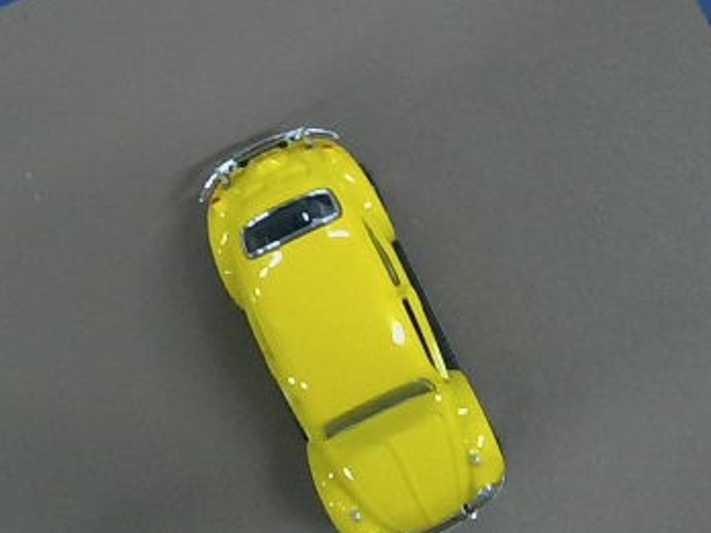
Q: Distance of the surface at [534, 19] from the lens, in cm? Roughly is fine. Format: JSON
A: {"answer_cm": 25}
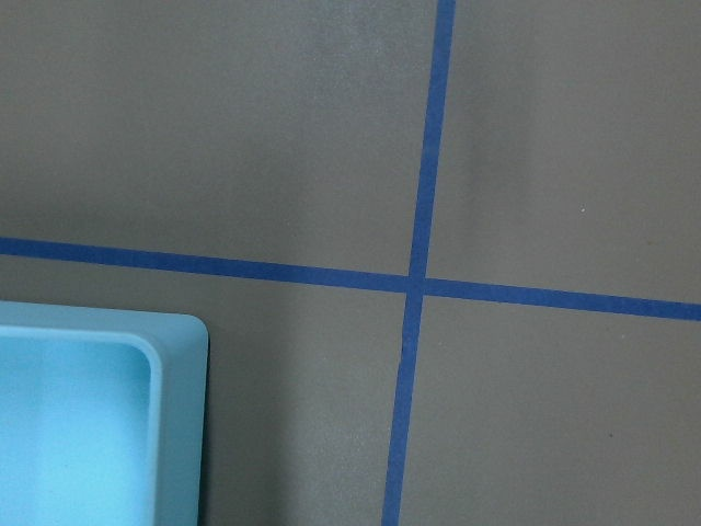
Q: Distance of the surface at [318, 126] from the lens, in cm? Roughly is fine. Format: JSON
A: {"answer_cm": 30}
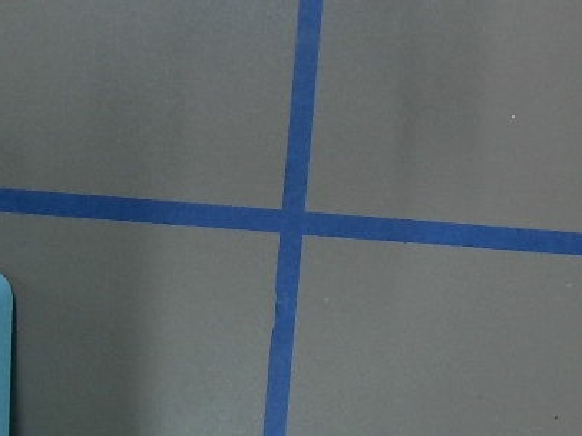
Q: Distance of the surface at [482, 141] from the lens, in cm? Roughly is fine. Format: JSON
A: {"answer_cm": 30}
